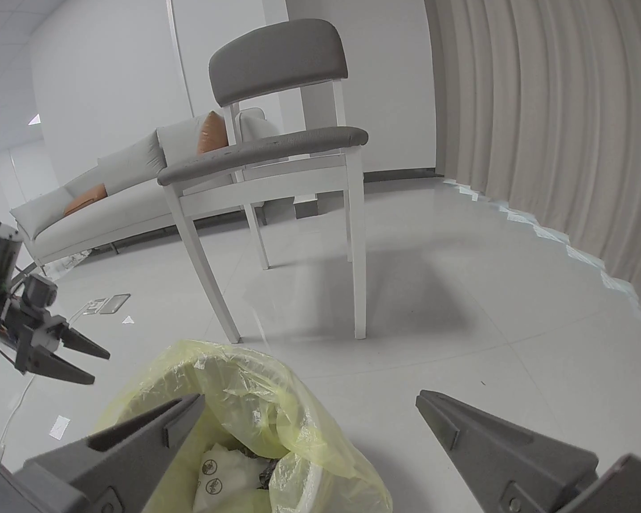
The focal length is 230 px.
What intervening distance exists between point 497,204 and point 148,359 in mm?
1929

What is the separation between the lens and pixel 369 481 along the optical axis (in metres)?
0.145

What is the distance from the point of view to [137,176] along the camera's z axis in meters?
1.515

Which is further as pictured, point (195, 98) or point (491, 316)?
point (195, 98)

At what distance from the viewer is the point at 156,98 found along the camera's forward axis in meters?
1.491

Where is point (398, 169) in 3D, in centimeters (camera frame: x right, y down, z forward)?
(70.4, -79.3, 201.0)

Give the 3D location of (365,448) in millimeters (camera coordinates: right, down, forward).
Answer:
(82, 324, 314)

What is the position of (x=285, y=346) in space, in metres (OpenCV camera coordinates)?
(-0.085, 0.223, 0.541)

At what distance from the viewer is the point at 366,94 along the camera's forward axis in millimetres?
1692

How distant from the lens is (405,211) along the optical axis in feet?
4.207

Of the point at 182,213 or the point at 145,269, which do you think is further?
the point at 145,269

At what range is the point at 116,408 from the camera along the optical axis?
0.169 meters

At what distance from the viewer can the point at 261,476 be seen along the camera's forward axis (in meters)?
0.233

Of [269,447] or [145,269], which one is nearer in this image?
[269,447]

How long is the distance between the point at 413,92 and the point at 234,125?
1.757 meters

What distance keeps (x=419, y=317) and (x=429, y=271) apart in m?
0.234

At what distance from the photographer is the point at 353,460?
0.149 meters

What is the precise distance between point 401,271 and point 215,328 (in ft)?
2.066

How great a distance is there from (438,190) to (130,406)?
1.946 meters

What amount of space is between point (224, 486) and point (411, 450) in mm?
303

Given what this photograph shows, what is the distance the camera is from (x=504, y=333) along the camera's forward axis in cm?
47.6

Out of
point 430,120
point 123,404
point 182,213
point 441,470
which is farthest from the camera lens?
point 430,120

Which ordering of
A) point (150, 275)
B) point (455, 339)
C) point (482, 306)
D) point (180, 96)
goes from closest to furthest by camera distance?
1. point (455, 339)
2. point (482, 306)
3. point (150, 275)
4. point (180, 96)
